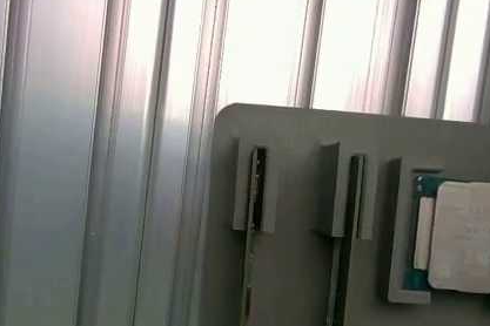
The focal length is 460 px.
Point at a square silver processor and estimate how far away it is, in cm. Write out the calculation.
Location: (480, 256)
Endpoints: (476, 292), (489, 183)
Apparent size = √((489 − 476)² + (292 − 183)²) = 110 px
True size ≈ 4.3 cm
Depth = focal length × true size ÷ apparent size = 460 × 4.3 ÷ 110 = 18.0 cm
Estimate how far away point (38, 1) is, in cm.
18.9
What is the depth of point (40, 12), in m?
0.19
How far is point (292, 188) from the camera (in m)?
0.19
